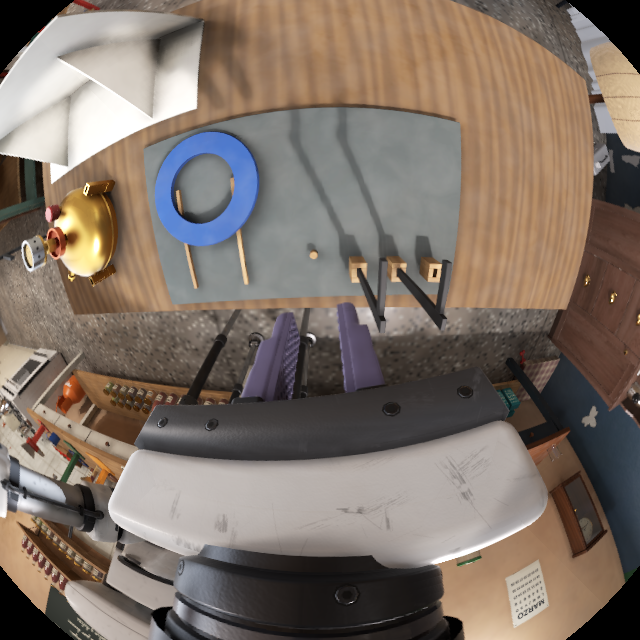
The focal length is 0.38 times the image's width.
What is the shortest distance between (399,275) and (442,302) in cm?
12.5

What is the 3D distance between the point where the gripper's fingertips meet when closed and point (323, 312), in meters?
1.177

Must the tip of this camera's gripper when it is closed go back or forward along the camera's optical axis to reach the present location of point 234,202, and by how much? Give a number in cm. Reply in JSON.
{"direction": "forward", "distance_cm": 13.2}

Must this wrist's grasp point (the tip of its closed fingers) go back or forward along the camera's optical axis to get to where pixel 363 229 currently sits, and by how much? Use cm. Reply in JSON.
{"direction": "forward", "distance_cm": 16.6}

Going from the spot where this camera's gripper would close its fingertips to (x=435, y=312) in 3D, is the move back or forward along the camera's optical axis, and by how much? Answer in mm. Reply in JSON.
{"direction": "forward", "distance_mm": 46}

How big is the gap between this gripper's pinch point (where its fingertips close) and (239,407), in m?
0.092

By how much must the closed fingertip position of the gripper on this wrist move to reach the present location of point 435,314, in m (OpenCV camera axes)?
(0.104, -0.006, 0.047)

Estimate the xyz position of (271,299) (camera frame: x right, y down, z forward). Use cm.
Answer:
(-7.8, -3.3, 38.6)

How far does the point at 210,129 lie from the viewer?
24.1 cm

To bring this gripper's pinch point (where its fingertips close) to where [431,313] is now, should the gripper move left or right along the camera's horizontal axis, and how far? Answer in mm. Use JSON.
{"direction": "right", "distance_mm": 104}

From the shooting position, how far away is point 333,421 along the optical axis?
57mm

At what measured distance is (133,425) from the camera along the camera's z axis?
1.623m

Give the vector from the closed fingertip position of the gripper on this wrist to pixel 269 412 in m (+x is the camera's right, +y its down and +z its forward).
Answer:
(-0.013, 0.025, -0.089)

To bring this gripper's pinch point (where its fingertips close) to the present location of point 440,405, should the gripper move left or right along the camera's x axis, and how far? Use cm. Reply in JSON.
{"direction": "right", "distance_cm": 3.2}

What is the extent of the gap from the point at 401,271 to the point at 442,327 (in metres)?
0.128

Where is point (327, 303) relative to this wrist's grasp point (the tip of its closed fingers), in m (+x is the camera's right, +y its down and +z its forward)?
(0.013, -0.027, 0.236)

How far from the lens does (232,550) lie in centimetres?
2.7

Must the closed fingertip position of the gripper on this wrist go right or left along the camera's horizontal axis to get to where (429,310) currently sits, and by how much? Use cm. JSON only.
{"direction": "right", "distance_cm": 10.4}

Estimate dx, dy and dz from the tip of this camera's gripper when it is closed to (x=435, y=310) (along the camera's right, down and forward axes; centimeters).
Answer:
(10.4, -0.9, 4.7)
